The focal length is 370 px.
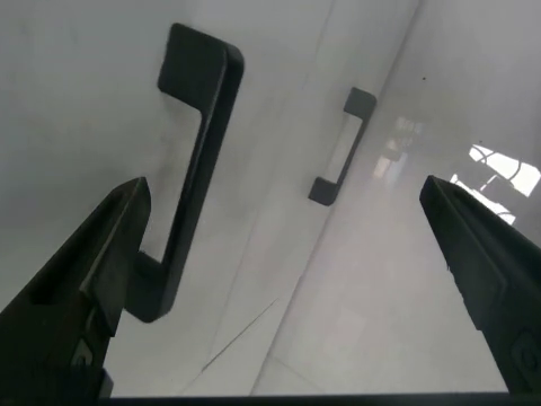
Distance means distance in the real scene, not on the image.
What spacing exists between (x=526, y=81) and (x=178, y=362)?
0.476 m

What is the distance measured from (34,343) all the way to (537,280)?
106mm

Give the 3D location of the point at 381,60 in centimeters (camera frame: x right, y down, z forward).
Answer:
(10.3, -13.3, 35.1)

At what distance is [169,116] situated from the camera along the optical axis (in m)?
0.135

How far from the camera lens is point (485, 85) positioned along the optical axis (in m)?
0.456

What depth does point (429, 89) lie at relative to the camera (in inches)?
18.95

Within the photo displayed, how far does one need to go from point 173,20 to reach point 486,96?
45.4cm

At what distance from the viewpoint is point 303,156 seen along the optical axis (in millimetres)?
278

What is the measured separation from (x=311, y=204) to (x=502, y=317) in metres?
0.271

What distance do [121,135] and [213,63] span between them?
1.50 inches

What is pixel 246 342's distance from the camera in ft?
1.236

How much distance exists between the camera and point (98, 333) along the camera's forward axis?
8.5 centimetres

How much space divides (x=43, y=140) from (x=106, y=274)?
41 millimetres

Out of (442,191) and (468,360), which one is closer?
(442,191)

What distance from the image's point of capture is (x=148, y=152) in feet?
0.440

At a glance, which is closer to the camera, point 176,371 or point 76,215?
point 76,215

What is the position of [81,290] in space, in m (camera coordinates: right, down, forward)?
(-0.041, 0.019, 0.079)

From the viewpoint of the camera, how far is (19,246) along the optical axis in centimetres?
10.6

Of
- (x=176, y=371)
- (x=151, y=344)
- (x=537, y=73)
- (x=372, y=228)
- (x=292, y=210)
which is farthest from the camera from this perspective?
(x=372, y=228)

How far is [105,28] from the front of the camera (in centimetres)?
10.0

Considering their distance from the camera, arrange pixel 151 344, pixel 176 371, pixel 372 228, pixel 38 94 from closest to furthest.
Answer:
pixel 38 94
pixel 151 344
pixel 176 371
pixel 372 228

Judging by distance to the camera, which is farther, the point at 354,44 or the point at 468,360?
the point at 468,360

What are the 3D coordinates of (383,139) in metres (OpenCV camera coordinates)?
(0.154, -0.086, 0.514)
